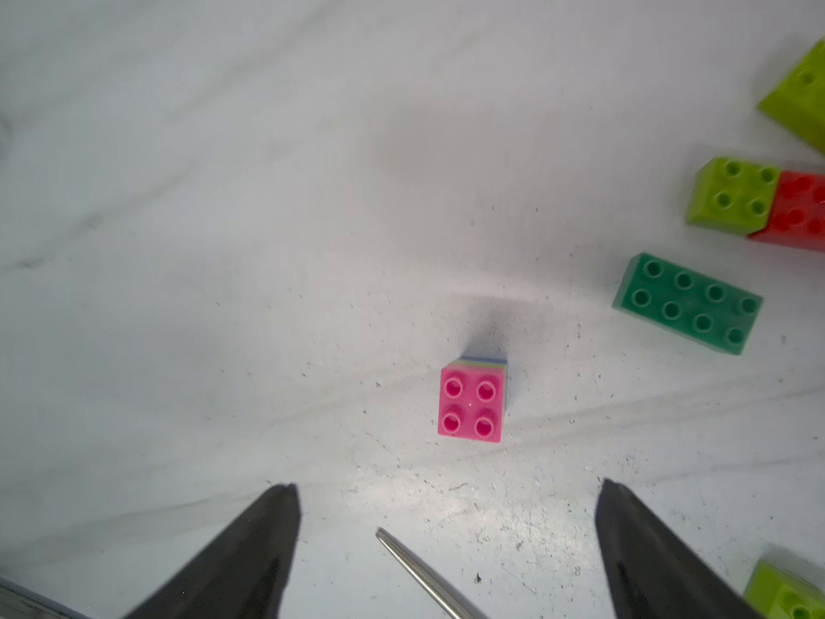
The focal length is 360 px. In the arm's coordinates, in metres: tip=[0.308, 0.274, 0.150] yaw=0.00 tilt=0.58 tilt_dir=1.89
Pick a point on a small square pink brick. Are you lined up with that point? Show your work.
Small square pink brick: pixel (473, 387)
Going straight down, the gripper lands at: (483, 423)
Offset right in the picture ~ -0.006 m
Offset up in the picture ~ 0.016 m
Picture right, in the arm's axes = (cos(yaw), sin(yaw)) = (cos(0.00), sin(0.00)) = (1.000, 0.000)
Picture up, in the arm's axes = (-sin(yaw), cos(yaw)) = (0.000, 1.000)
Move = offset right * picture right + offset up * picture up = -0.006 * (1.000, 0.000) + 0.016 * (0.000, 1.000) = (-0.006, 0.016) m
New position = tip + move = (0.308, 0.274) + (-0.006, 0.016) = (0.302, 0.290) m
Distance to move = sqrt((-0.006)**2 + 0.016**2) = 0.017 m
Lined up (within 0.02 m)? 0.017 < 0.02, so yes
